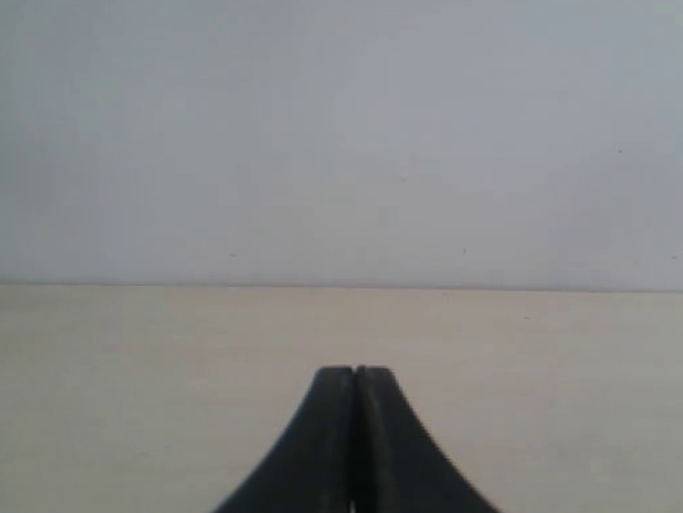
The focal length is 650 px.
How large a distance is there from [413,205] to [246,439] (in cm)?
30.3

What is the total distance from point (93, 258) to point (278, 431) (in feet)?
1.02

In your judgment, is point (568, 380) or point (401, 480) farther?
point (568, 380)

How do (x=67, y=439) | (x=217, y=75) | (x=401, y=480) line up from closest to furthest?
(x=401, y=480) < (x=67, y=439) < (x=217, y=75)

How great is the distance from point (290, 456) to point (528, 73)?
586mm

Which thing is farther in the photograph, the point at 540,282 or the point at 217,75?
the point at 540,282

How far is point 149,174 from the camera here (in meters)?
0.64

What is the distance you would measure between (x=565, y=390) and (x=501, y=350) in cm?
7.3

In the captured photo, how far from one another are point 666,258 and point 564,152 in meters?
0.19

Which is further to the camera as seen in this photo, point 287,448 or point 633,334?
point 633,334

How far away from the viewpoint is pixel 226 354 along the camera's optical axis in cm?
58.0

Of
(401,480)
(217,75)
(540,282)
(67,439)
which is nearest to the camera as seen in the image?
(401,480)

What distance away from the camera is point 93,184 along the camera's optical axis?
2.098 feet

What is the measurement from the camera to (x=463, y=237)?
0.69 metres

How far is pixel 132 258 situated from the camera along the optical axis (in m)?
0.68

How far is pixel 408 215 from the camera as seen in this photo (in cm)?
67.5

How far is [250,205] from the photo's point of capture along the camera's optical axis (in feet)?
2.16

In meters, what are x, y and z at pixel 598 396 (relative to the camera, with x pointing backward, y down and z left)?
(-0.547, 0.117, -0.214)

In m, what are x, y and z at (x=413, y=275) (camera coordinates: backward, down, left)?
(-0.714, 0.021, -0.079)

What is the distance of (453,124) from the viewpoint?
2.060ft

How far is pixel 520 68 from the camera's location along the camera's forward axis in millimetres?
604

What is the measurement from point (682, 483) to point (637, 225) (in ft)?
1.04

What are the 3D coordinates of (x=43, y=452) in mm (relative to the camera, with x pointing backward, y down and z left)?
(-455, 133, 202)
